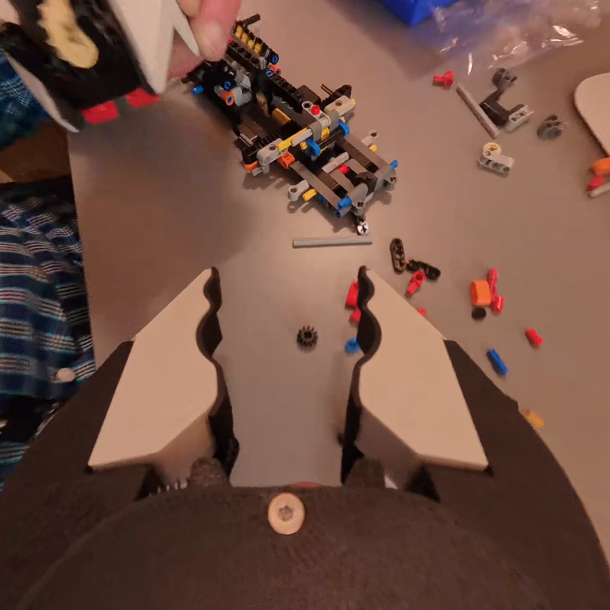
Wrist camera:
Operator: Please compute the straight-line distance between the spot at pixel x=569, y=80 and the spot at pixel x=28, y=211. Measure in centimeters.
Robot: 48.7
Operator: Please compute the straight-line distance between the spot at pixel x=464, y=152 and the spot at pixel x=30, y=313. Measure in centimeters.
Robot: 31.5
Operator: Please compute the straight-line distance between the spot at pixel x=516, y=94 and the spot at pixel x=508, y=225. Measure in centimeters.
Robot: 12.4
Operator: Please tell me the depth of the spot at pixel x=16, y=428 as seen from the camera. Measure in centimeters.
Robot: 16.2
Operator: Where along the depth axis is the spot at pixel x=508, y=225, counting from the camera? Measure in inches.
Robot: 8.8
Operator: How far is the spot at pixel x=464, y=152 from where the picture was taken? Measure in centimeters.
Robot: 24.1
